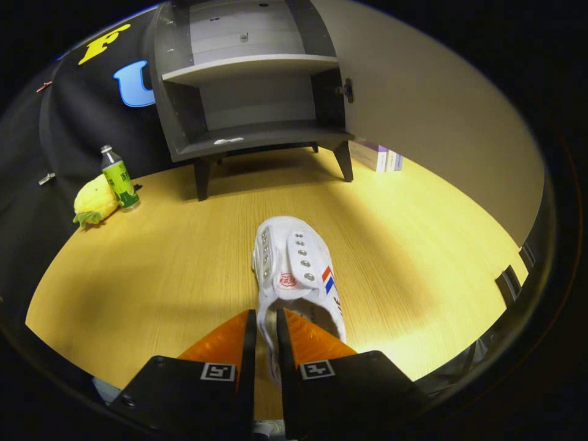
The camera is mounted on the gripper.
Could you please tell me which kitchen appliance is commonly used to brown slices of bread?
A toaster.
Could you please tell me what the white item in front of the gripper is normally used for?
It is a shoe, which is normally worn on the foot to protect it while walking.
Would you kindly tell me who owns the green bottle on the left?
I'm sorry, but I can't tell who owns the bottle from the photo.
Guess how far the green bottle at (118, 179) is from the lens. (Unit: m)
0.339
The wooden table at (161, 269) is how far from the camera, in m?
0.243
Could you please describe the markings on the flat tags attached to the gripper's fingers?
The tags have black and white square patterns on them.
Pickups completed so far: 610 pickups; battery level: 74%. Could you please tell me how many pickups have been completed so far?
So far, 610 pickups have been completed.
